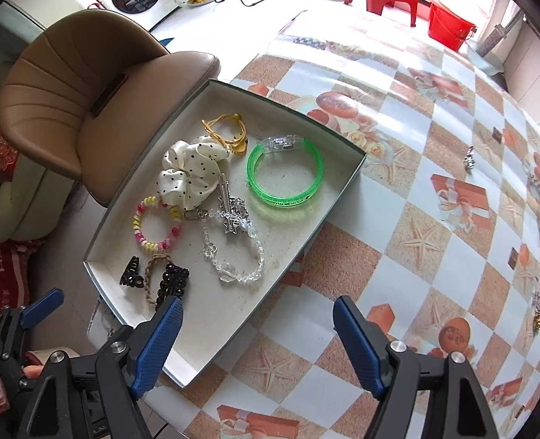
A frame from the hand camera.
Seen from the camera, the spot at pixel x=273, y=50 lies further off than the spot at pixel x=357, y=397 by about 11.3cm.
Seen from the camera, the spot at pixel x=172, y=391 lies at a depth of 20.3cm.
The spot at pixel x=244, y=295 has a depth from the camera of 22.1cm.
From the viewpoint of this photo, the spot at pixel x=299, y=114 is 21.8cm away.
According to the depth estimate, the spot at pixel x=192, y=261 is 23.5cm from the camera.
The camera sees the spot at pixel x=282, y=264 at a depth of 22.1cm.
